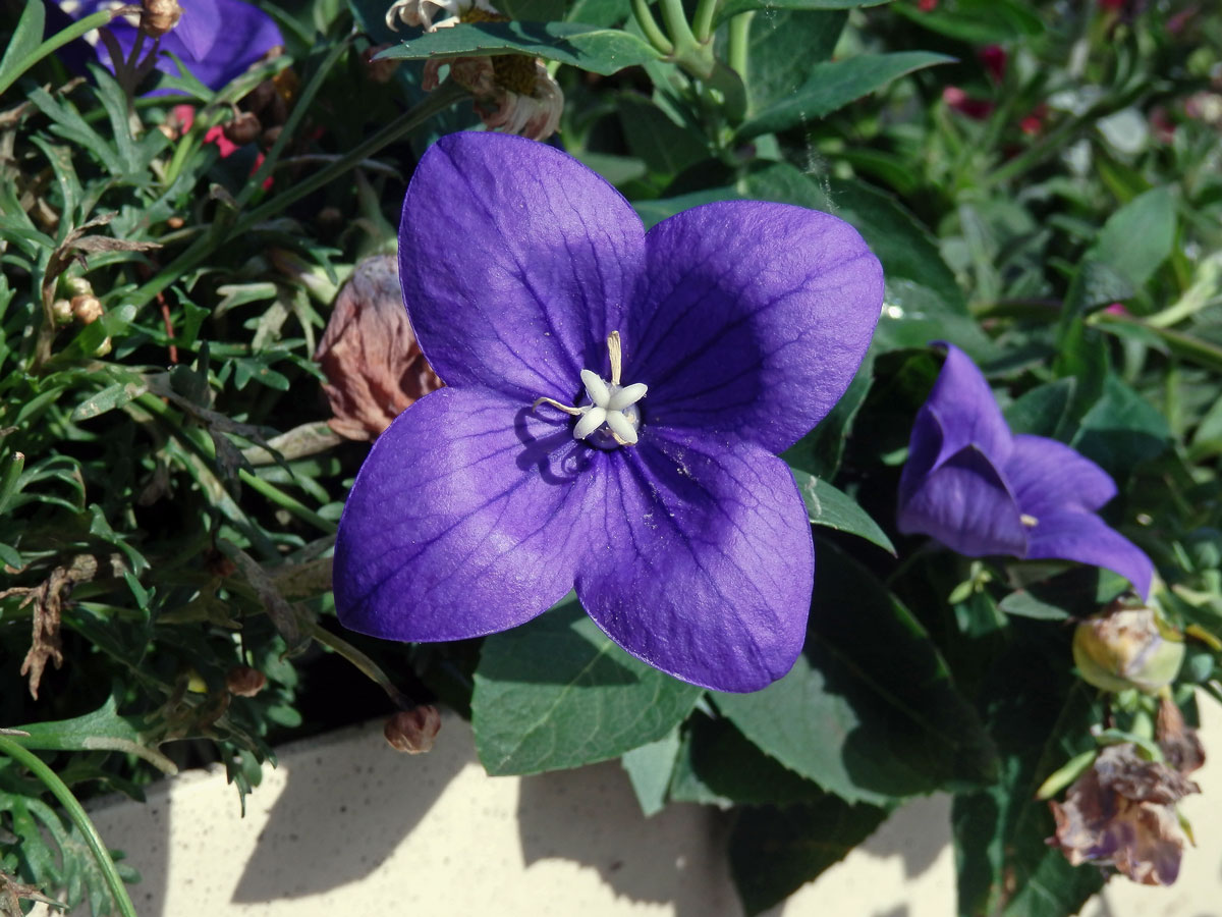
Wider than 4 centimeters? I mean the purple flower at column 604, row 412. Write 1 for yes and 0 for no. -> 1
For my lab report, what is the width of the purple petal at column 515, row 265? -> Roughly 2.9 centimeters.
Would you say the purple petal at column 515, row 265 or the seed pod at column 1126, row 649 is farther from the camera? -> That would be the seed pod.
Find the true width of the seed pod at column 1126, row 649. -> Around 1.7 centimeters, I'd say.
